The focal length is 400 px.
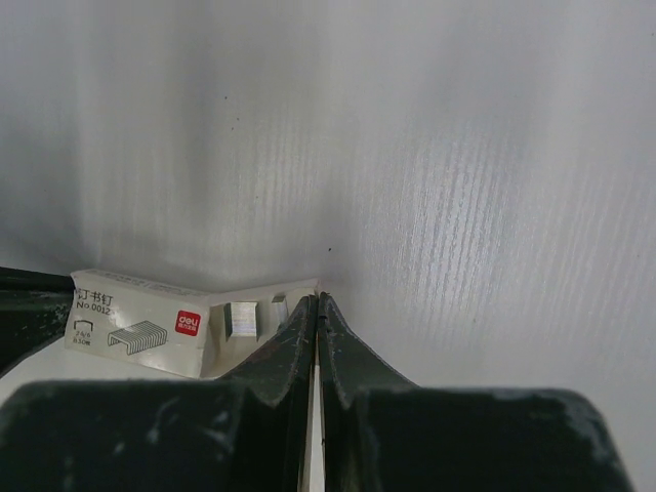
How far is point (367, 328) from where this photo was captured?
6.25 inches

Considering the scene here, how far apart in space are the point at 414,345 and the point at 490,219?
57mm

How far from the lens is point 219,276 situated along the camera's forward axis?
15.8 centimetres

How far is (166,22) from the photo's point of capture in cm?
13.8

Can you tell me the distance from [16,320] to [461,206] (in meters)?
0.16

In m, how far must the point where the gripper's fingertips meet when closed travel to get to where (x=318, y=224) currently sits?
0.03

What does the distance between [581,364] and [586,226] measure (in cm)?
5.5

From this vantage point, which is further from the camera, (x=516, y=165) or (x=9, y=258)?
(x=9, y=258)

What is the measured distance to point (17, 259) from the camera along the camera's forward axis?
0.531 ft

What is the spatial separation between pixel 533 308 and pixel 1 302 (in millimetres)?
185

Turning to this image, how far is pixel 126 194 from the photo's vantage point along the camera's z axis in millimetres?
153

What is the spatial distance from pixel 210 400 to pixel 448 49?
13.9cm

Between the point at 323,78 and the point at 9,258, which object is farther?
the point at 9,258

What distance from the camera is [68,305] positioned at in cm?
14.6

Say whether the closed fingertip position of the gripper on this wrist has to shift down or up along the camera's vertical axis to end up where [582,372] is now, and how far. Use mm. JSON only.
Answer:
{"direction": "down", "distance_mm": 29}

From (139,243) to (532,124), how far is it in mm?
152

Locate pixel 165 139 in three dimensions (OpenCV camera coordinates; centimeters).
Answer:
(-6.0, -4.0, 14.7)

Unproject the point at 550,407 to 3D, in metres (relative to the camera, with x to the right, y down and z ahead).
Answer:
(0.018, 0.013, 0.033)

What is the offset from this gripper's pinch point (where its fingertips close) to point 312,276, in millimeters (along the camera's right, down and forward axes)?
(-2, -10, 7)

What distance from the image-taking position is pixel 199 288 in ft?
0.52

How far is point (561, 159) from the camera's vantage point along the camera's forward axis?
5.51 inches

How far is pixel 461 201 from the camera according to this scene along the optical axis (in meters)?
0.14

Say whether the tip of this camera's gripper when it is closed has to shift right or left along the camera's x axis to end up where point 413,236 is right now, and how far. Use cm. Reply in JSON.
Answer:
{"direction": "right", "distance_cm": 3.6}

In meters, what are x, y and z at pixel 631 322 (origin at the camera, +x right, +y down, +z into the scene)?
(0.116, 0.028, 0.151)
